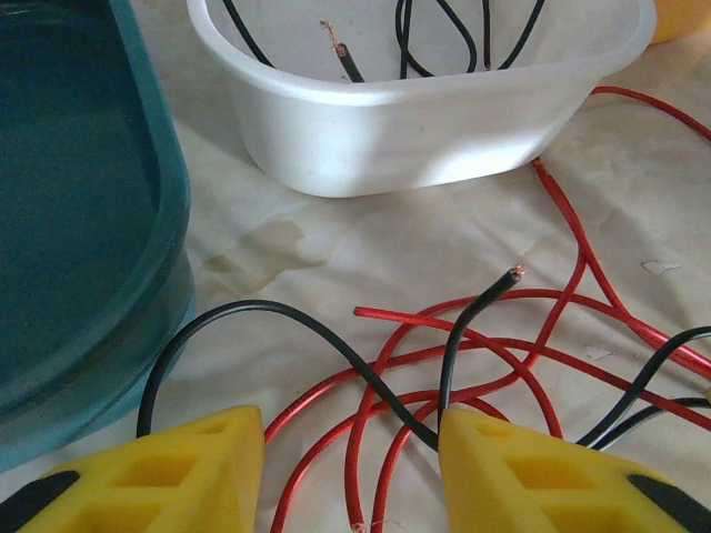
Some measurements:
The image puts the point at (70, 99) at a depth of 194 mm.
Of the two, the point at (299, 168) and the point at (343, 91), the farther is the point at (299, 168).
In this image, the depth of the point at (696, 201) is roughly 198 mm.
